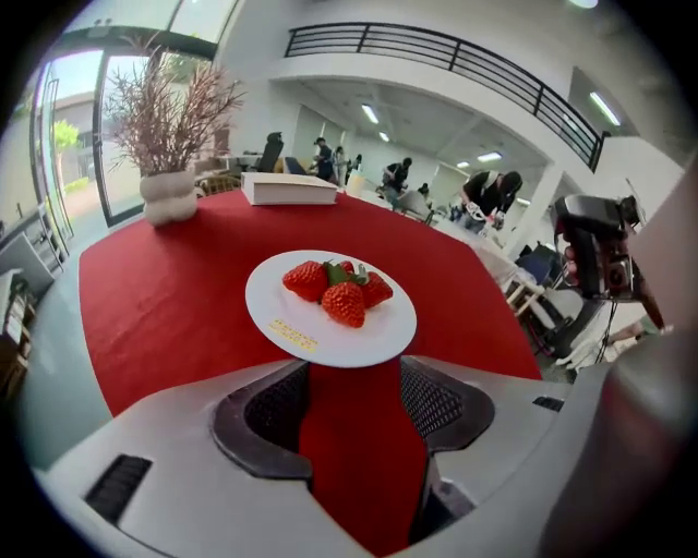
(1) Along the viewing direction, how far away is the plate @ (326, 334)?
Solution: around 12.5 centimeters
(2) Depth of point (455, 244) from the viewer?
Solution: around 45.9 centimeters
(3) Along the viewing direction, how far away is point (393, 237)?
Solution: around 34.9 centimeters
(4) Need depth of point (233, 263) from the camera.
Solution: around 16.2 centimeters
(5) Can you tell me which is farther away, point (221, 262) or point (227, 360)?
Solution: point (221, 262)
